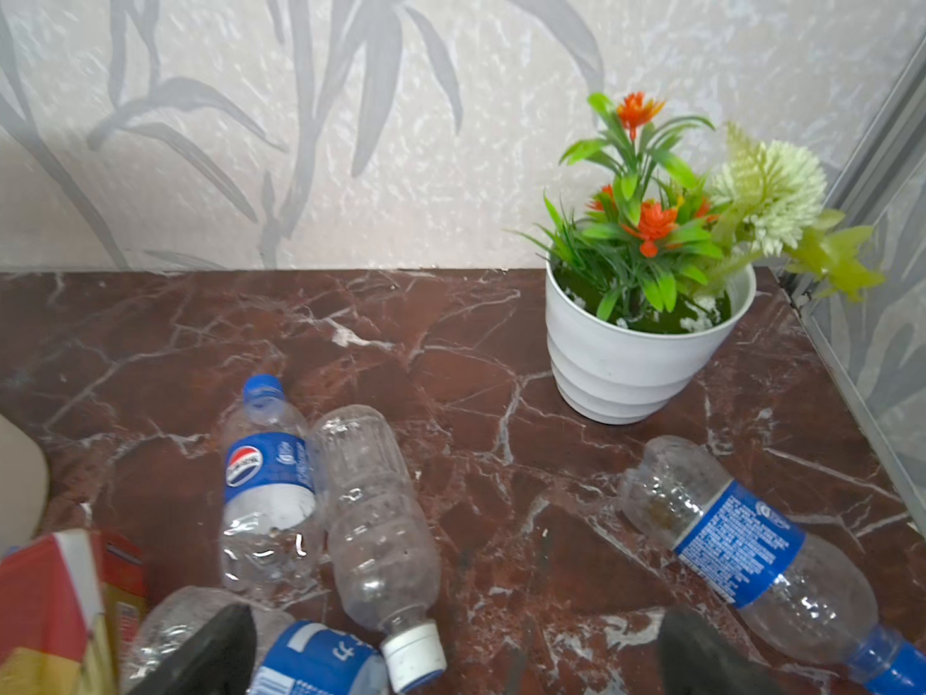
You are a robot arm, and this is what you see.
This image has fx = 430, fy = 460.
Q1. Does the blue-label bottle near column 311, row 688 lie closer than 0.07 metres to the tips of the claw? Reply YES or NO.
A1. NO

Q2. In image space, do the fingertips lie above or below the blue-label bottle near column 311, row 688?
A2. above

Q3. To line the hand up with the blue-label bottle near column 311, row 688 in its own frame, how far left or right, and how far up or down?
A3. 0.063 metres to the left / 0.123 metres down

